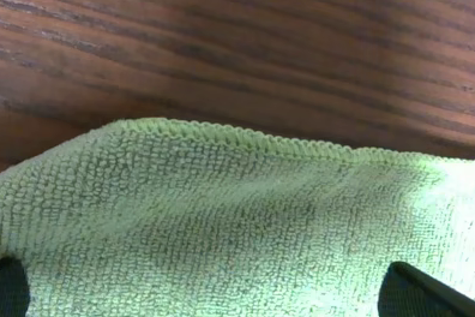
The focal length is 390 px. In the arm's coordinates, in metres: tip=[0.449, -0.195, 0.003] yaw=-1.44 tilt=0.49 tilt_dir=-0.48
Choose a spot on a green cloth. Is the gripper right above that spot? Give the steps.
Green cloth: at (208, 237)
Spot straight below the gripper: (183, 264)
Error right in the picture ≈ 0.007 m
Error up in the picture ≈ 0.007 m
Picture right, in the arm's axes = (cos(yaw), sin(yaw)) = (cos(-1.44), sin(-1.44)) = (0.130, -0.991)
Picture up, in the arm's axes = (-sin(yaw), cos(yaw)) = (0.991, 0.130)
Move = error right × picture right + error up × picture up = 0.007 × (0.130, -0.991) + 0.007 × (0.991, 0.130) = (0.008, -0.006) m
Target = tip + move = (0.449, -0.195) + (0.008, -0.006) = (0.457, -0.201) m
Distance to move = √(0.008² + (-0.006)²) = 0.010 m
Lined up (within 0.02 m)? 0.010 < 0.02, so yes
